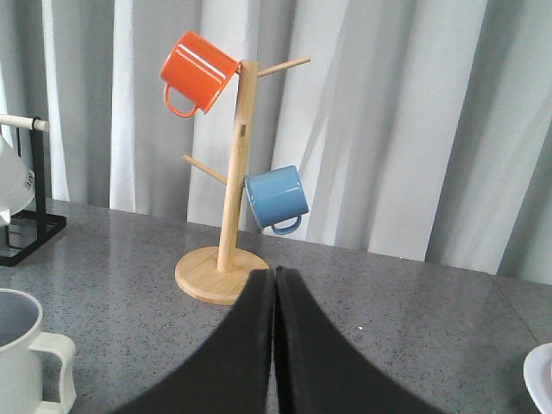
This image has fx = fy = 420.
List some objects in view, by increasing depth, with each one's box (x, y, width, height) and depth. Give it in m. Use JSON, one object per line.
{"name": "white mug", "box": [0, 289, 76, 125], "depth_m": 0.302}
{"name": "orange mug", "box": [160, 30, 80, 87], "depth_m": 0.459}
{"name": "blue mug", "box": [245, 166, 64, 69], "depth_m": 0.517}
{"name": "white mug", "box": [0, 135, 34, 91], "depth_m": 0.519}
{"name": "wooden mug tree", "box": [175, 57, 135, 247], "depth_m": 0.565}
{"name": "black metal rack", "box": [0, 118, 66, 149], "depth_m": 0.616}

